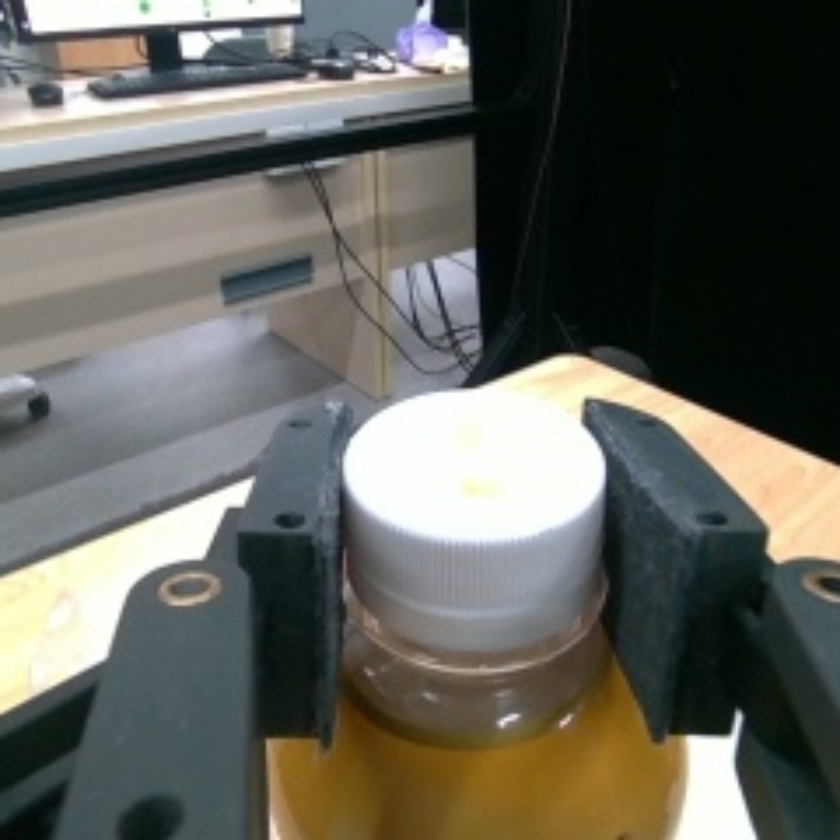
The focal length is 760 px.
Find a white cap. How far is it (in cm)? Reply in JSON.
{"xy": [474, 467], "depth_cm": 8.9}
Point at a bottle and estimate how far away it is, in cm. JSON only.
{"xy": [495, 747], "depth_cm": 8.5}
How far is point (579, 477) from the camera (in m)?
0.087
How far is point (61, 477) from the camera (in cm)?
164.9
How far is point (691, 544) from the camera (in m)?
0.072
